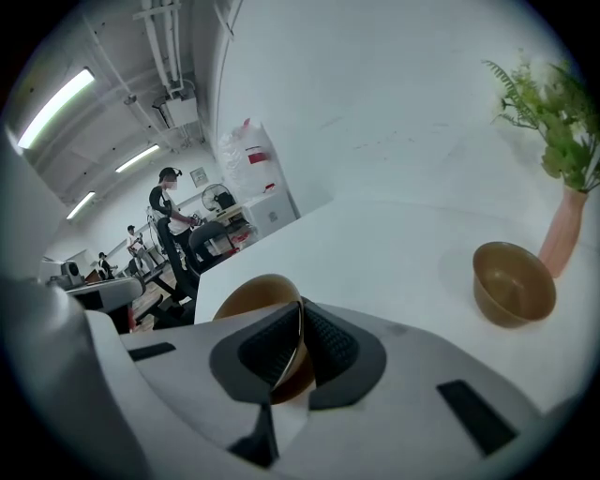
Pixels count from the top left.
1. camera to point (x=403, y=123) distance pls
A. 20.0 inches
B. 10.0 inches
B. 10.0 inches
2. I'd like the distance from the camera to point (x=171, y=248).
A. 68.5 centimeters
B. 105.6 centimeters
A. 68.5 centimeters
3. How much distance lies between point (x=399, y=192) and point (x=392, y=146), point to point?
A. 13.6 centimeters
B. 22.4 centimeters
A. 13.6 centimeters
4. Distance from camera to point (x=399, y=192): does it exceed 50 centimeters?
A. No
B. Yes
A. No
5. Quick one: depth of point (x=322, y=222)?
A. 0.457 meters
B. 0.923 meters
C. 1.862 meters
A. 0.457 meters
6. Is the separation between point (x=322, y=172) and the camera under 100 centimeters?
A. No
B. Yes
B. Yes
